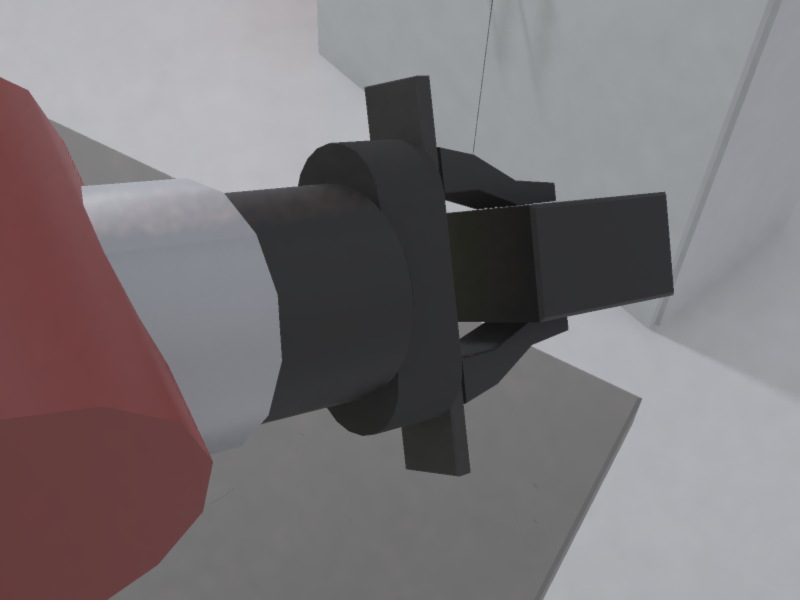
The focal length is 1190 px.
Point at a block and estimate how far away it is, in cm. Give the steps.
Pixel: (560, 257)
Edge pixels: (556, 202), (567, 316)
Size in the image = √((567 − 556)² + (316 − 202)²) = 115 px
True size ≈ 3.6 cm
Depth = focal length × true size / size in the image = 1190 × 3.6 / 115 = 37.3 cm
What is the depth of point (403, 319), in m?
0.319
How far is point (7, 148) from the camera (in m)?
0.256
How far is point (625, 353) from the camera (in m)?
1.652
